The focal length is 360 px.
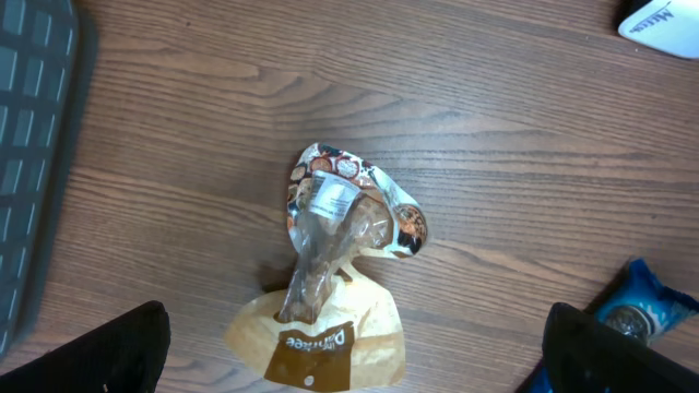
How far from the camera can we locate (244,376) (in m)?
0.344

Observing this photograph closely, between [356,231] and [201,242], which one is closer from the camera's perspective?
[356,231]

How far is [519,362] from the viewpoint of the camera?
0.347m

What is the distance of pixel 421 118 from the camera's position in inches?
12.80

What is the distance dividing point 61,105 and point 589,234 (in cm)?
47.7

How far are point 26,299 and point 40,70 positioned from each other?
0.700 feet

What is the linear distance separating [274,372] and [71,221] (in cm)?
23.8

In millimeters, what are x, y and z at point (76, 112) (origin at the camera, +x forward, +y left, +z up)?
(320, 250, 78)

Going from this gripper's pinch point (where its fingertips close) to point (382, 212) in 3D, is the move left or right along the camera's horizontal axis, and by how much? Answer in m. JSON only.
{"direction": "right", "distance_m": 0.027}

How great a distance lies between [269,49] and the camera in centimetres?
31.8

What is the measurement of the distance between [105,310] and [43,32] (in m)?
0.243

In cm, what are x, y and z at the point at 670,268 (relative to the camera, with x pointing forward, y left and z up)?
(34.1, -30.9, -6.8)

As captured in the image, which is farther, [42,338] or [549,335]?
[42,338]

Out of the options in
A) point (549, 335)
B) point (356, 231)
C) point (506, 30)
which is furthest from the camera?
point (506, 30)

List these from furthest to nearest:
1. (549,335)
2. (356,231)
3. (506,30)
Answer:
(506,30), (356,231), (549,335)

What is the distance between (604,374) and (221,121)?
32.3 centimetres

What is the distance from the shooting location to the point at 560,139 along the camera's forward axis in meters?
0.329

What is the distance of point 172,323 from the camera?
0.339 meters

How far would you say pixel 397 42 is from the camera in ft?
1.048

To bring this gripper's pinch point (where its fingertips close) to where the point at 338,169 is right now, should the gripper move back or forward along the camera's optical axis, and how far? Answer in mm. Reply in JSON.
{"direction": "forward", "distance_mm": 203}

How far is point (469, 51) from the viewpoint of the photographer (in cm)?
32.1

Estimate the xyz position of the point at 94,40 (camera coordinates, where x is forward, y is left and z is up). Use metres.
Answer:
(0.315, 0.231, 0.141)

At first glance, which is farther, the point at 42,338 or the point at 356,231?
the point at 42,338

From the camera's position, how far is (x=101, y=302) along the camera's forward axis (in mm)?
336

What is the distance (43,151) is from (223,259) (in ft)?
0.542

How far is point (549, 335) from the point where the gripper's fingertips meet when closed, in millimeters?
50

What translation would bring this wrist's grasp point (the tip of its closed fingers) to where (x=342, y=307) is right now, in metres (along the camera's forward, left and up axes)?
(0.200, 0.007, -0.057)
